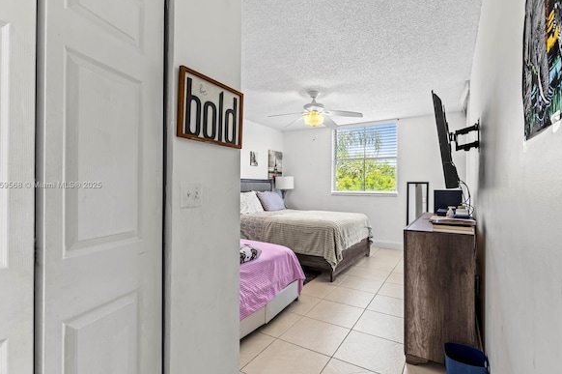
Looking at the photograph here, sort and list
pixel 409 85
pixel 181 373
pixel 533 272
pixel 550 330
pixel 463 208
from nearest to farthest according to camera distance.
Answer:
pixel 550 330
pixel 533 272
pixel 181 373
pixel 463 208
pixel 409 85

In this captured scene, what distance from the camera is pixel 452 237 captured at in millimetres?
1851

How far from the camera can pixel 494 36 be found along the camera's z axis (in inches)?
58.3

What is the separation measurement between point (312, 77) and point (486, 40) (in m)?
1.87

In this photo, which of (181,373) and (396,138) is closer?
(181,373)

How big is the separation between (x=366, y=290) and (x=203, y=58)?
300cm

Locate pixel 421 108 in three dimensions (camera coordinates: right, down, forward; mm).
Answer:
(2292, -1275, 4607)

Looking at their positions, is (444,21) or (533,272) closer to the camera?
(533,272)

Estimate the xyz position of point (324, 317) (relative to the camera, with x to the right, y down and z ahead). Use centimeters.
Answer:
(41, 121, 265)

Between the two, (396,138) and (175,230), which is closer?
(175,230)

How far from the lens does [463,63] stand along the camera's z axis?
2.93 metres

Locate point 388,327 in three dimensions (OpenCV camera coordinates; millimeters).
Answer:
(934, 1213, 2464)

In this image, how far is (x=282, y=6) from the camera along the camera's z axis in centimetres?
210

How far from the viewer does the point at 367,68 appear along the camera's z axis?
3.10 metres

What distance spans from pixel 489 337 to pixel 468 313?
0.19 metres

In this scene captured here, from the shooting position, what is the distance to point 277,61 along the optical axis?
3.01m

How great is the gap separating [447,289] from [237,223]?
1.42 m

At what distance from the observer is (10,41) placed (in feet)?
2.51

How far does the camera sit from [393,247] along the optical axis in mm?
5314

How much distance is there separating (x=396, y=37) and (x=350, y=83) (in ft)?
3.62

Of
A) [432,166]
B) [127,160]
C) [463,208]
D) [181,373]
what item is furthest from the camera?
[432,166]

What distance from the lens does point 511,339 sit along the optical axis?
0.99 metres

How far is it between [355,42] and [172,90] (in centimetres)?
195
